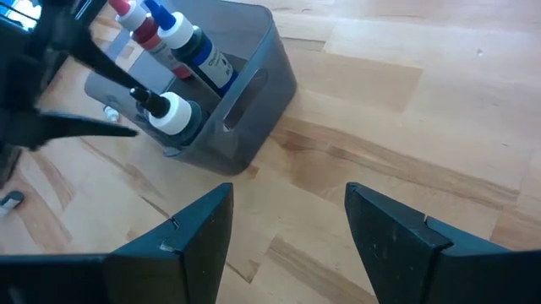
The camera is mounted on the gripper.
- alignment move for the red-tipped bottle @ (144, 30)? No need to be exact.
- 138 mm to the left, 73 mm up
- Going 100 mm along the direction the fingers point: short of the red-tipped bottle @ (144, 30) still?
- yes
